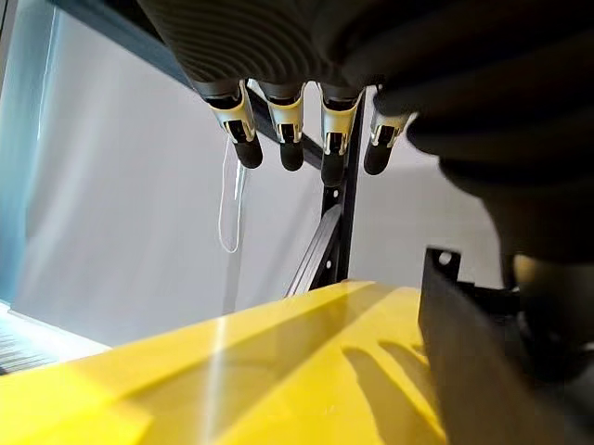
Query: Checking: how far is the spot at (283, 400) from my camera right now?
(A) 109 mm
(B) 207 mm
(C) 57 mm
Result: A
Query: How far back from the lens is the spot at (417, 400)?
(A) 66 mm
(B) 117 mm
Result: B
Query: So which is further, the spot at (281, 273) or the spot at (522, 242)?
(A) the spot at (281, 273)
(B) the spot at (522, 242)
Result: A
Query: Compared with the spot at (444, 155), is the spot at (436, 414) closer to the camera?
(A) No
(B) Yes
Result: A
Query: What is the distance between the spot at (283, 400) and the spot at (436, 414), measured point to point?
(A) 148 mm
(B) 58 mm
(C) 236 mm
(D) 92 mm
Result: B
